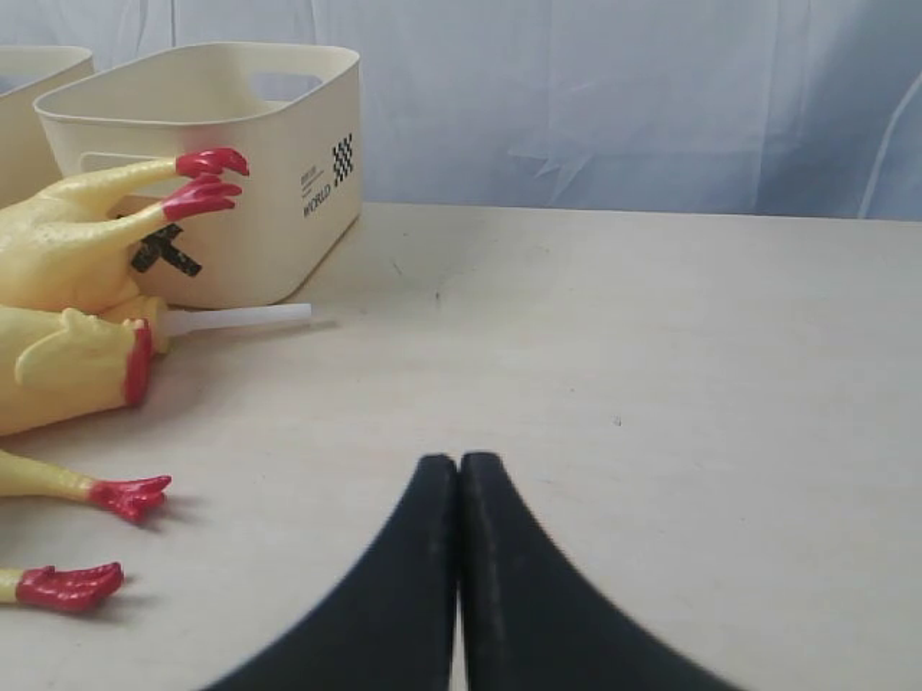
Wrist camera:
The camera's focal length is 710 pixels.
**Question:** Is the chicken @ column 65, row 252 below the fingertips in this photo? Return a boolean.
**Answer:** False

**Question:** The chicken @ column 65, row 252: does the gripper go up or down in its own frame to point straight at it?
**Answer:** Down

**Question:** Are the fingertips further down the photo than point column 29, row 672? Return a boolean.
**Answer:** False

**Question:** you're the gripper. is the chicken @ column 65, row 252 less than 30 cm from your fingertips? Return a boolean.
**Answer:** False

